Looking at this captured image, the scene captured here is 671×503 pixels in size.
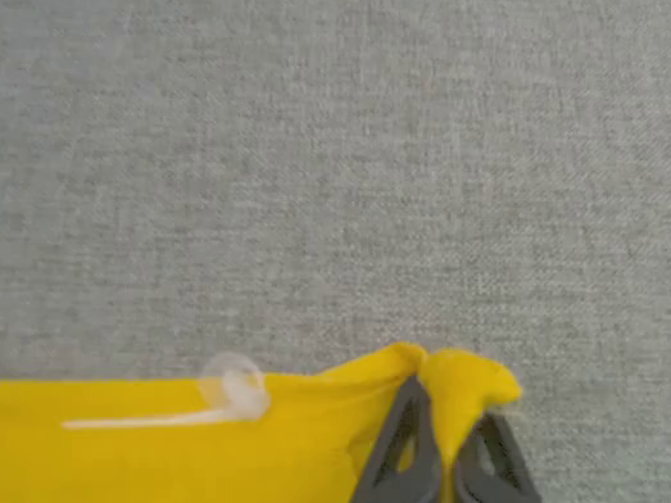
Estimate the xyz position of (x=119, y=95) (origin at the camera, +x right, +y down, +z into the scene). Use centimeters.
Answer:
(-4.0, -2.9, 13.1)

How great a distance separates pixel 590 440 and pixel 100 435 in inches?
2.97

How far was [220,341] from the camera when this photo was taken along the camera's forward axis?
0.342 ft

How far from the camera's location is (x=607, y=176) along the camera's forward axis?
0.383 ft

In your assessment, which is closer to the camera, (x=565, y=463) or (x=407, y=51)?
(x=565, y=463)

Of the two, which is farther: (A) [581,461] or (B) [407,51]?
(B) [407,51]

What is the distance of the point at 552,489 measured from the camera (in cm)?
9.0

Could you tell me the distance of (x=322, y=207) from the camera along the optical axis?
0.380 ft

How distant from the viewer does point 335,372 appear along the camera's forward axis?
0.100 metres

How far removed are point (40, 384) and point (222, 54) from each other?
0.072m

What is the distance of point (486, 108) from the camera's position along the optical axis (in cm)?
12.6

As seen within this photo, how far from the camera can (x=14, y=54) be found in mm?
138

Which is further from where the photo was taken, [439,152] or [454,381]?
[439,152]

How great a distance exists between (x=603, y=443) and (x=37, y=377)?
3.51 inches

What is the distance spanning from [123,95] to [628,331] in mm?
102

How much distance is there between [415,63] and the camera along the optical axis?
132 mm

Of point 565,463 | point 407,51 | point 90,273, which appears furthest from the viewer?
point 407,51

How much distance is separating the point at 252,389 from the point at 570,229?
62 millimetres

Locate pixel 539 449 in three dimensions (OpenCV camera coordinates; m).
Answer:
(0.031, 0.031, 0.092)

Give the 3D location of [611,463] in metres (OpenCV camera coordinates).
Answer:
(0.043, 0.033, 0.091)

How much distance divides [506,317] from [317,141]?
1.91 inches

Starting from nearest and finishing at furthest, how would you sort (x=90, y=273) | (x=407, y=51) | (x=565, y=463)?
(x=565, y=463), (x=90, y=273), (x=407, y=51)

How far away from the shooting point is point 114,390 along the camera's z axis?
0.333ft
